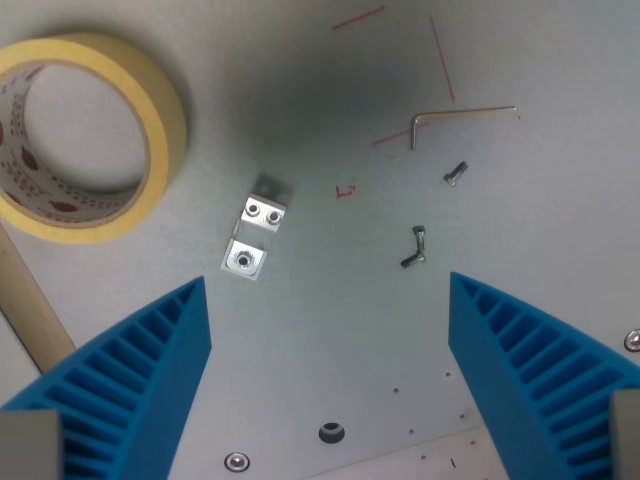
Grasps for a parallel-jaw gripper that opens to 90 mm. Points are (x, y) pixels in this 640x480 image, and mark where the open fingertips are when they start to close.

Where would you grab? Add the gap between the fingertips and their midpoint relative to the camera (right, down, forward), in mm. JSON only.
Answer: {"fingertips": [[218, 213], [290, 239]], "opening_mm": 44, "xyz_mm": [-40, -11, 349]}

